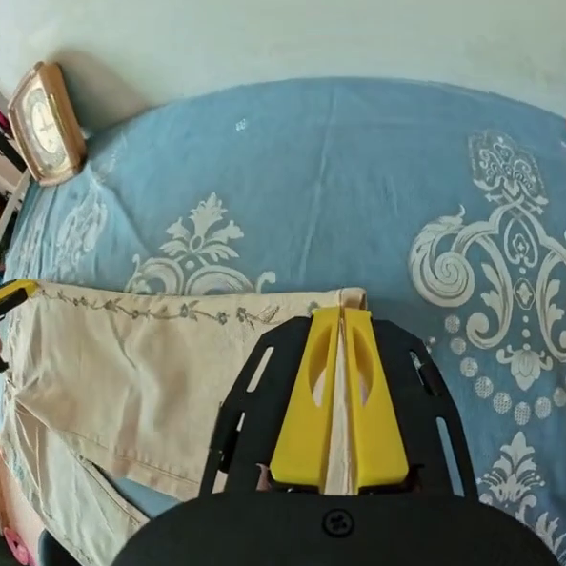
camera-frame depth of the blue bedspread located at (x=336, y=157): 32.9 cm
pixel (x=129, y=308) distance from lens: 35.7 cm
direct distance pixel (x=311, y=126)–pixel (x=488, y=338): 36.4 cm
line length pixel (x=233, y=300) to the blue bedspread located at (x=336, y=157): 22.1 cm
